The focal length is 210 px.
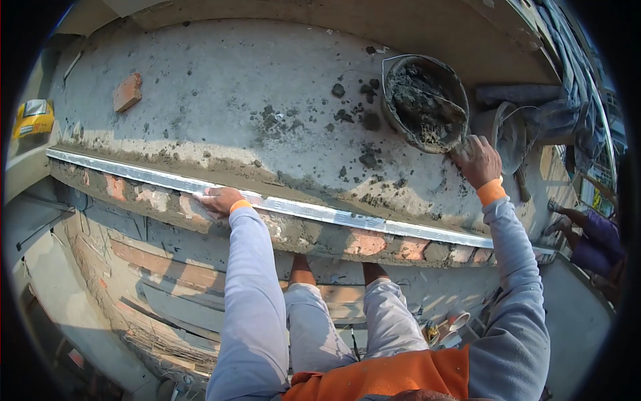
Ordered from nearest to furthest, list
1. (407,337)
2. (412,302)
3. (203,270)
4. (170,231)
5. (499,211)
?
(499,211)
(407,337)
(170,231)
(203,270)
(412,302)

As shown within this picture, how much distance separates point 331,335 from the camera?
51.1cm

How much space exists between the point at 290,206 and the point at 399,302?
48.6 cm

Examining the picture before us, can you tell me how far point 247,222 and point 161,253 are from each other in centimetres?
101.3

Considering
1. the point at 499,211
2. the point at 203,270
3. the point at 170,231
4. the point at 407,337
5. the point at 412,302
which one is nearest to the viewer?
the point at 499,211

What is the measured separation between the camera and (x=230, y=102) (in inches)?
19.33

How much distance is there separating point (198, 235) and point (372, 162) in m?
0.95

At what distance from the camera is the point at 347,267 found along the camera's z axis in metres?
1.11

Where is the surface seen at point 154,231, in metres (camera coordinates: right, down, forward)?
(-1.007, 0.179, 0.928)

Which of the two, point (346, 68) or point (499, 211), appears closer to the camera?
point (499, 211)

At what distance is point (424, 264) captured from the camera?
656mm

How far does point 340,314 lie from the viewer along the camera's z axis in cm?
122.7

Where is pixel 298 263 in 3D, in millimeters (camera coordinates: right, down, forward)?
(-90, 256, 818)

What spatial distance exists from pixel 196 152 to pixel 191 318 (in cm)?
125.8

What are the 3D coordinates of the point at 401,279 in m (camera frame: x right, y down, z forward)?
(0.532, 0.513, 1.215)

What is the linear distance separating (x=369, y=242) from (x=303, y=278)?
0.31 m

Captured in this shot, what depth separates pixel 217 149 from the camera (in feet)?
1.76

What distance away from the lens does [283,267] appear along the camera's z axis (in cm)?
108.0

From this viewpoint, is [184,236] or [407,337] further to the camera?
[184,236]

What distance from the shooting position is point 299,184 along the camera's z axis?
59.5 cm

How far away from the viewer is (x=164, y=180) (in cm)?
45.0

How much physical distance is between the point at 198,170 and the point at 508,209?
0.80 m

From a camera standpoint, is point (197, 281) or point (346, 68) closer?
point (346, 68)
